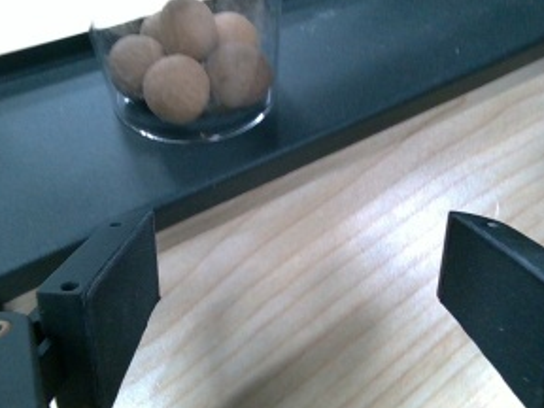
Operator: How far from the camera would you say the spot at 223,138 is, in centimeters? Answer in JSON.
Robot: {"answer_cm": 14.6}
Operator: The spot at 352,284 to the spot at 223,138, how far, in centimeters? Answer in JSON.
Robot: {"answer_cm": 6.7}
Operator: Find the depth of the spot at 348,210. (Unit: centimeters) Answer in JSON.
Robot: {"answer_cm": 14.8}
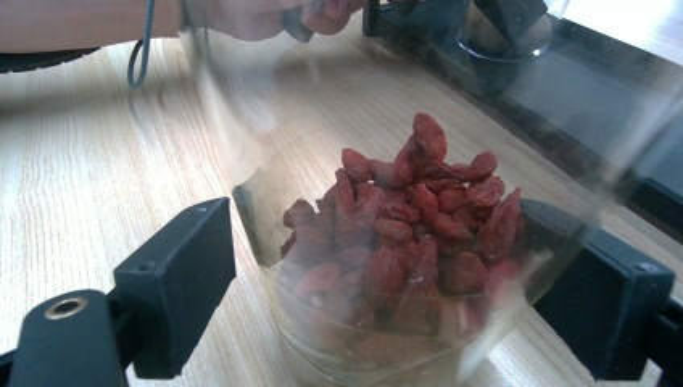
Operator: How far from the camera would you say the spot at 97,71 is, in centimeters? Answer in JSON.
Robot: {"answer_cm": 24.9}
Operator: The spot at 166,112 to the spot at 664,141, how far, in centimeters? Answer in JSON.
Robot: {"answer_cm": 26.1}
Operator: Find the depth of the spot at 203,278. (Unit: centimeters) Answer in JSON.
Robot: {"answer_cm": 7.5}
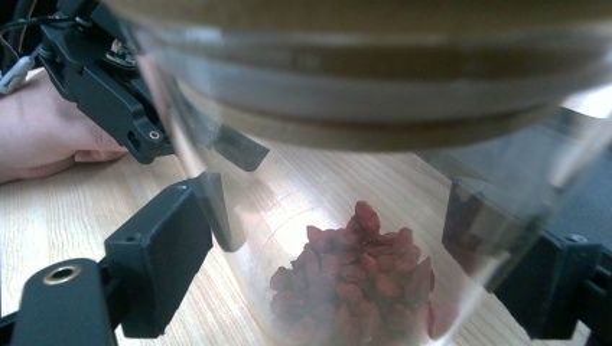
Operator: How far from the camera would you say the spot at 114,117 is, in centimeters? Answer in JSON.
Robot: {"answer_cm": 16.6}
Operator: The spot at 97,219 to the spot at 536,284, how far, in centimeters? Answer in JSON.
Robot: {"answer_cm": 23.4}
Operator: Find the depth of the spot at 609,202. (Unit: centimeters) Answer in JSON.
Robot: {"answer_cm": 17.0}
